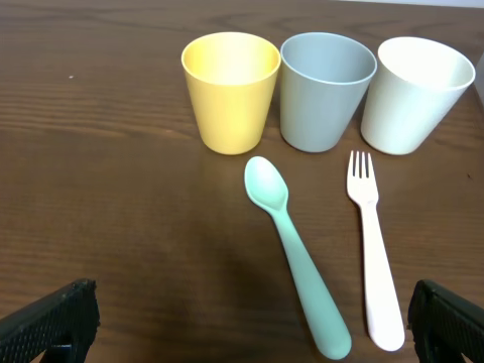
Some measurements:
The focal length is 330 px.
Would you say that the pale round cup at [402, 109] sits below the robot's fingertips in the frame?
no
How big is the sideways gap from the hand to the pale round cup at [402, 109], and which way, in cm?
right 12.4
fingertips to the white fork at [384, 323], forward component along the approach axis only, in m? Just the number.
0.072
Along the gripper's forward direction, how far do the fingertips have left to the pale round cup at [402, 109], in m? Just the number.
0.191
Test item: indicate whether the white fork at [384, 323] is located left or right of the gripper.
right
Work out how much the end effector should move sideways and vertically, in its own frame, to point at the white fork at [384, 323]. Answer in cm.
right 8.5, down 9.5
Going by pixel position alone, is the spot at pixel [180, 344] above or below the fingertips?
below
